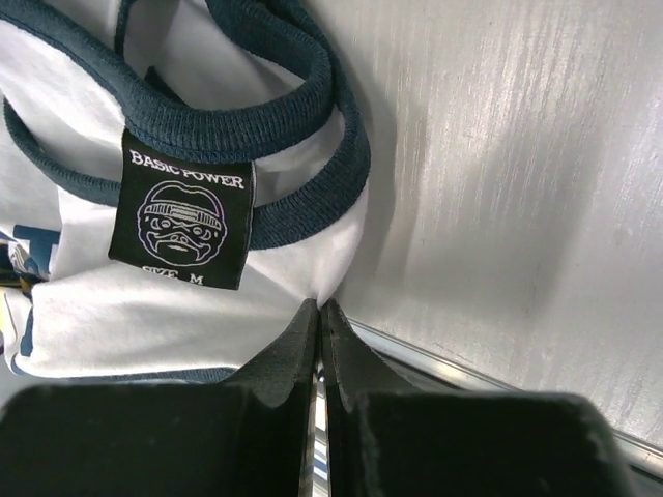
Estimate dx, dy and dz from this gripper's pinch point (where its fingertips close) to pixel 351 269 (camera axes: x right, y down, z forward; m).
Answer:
(0.011, -0.013, 0.006)

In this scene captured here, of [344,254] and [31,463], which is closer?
[31,463]

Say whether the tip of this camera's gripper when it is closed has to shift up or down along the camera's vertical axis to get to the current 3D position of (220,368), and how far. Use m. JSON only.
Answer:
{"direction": "down", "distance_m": 0.022}

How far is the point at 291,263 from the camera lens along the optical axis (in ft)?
0.45

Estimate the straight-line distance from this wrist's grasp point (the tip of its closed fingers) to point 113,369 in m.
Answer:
0.08

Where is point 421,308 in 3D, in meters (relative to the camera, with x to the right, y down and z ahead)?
(0.031, 0.020, 0.143)

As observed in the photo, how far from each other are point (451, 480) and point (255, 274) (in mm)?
118

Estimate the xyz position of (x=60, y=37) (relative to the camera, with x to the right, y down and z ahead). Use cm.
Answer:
(-8.2, -6.5, 12.2)

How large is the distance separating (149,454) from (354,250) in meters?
0.11

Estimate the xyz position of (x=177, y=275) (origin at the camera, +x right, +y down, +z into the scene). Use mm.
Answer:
(-48, 7, 126)

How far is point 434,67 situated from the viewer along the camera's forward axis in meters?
0.11

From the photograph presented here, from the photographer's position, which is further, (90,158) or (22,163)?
(22,163)

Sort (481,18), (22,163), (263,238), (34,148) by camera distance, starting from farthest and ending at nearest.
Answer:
(22,163)
(34,148)
(263,238)
(481,18)

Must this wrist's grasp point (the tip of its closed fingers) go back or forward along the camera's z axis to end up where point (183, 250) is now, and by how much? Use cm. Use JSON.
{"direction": "back", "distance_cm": 2.6}

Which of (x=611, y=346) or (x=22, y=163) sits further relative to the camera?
(x=22, y=163)

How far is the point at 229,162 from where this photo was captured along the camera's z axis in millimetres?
113

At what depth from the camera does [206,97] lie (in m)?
0.14

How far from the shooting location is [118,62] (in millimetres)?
117

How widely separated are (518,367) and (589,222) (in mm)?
52

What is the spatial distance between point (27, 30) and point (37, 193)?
0.250 ft

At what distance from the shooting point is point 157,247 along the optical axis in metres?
0.12

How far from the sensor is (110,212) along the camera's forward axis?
0.16m

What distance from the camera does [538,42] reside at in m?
0.10

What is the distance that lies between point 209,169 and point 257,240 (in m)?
0.03

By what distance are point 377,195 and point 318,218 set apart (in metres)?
0.03

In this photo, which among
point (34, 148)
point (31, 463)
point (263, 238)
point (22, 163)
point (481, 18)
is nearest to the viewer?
point (31, 463)

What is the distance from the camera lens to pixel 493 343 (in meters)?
0.13
